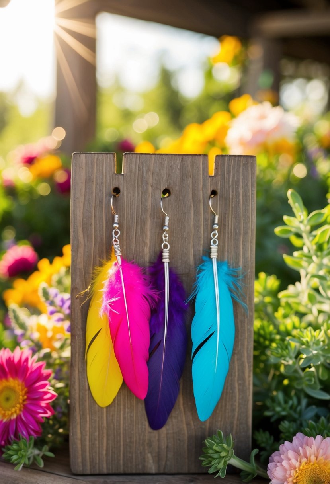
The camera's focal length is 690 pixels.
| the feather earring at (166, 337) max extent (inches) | 4 |
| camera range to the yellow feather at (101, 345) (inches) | 11 |
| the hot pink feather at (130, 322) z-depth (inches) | 11 |
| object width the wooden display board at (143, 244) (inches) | 3 |
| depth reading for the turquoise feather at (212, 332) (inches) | 11 |
